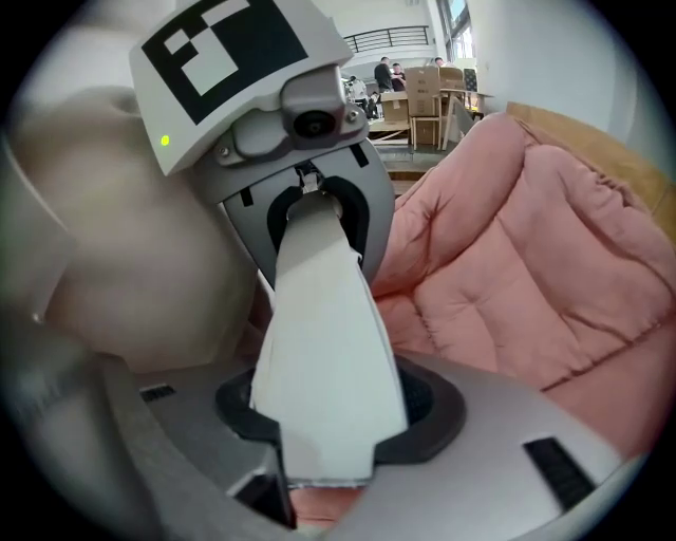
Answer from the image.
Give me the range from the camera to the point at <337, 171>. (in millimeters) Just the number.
79

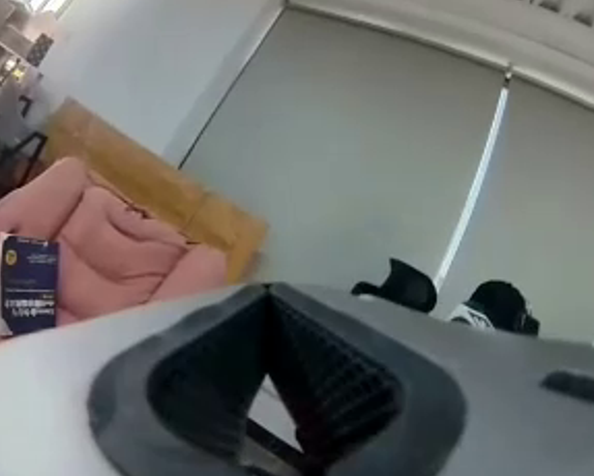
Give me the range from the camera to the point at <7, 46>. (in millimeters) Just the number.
1304

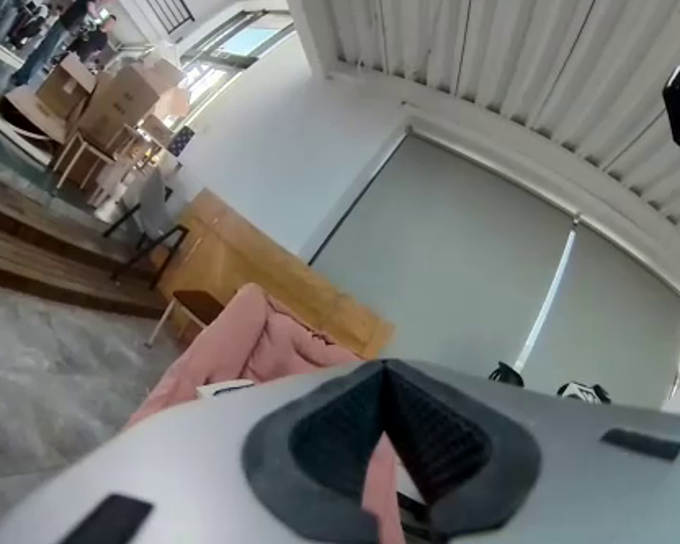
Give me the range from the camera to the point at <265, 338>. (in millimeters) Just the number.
659

